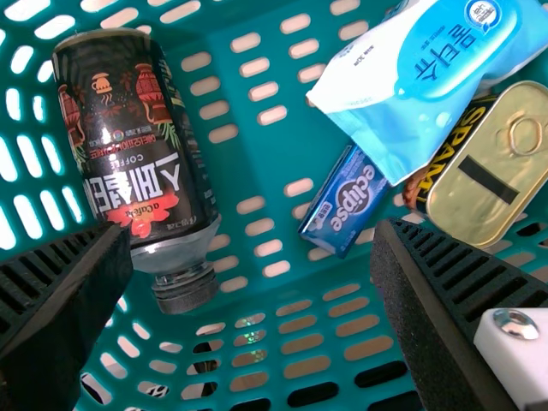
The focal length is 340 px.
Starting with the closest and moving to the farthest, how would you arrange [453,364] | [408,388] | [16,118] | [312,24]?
[453,364] → [408,388] → [16,118] → [312,24]

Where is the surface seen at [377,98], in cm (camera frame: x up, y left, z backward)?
(5.9, -5.9, -19.2)

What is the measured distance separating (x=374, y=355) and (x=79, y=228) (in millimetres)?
192

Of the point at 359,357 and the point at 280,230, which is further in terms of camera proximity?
the point at 280,230

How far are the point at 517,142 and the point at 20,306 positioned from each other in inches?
9.72

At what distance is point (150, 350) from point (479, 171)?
237 millimetres

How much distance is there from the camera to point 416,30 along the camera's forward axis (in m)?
0.184

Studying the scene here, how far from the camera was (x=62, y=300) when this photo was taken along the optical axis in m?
0.077

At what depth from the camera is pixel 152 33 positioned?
0.681 feet

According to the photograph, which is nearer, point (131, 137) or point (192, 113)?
point (131, 137)

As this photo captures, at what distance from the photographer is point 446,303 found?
7.5 centimetres

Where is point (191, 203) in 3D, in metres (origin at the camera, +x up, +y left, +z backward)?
(-0.002, 0.046, -0.184)

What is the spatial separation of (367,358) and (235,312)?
0.360 feet

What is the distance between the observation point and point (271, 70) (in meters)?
0.233

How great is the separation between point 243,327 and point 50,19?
208 mm

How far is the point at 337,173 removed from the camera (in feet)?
0.736

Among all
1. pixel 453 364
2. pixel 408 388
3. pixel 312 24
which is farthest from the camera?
pixel 312 24

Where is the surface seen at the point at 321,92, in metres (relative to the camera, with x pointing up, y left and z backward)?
(0.067, -0.029, -0.205)

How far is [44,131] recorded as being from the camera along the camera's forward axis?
20.9 centimetres

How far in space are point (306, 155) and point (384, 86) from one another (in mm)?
73

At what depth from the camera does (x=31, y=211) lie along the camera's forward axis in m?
0.187

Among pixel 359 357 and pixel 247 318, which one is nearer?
pixel 359 357

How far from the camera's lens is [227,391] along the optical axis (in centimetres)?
17.7
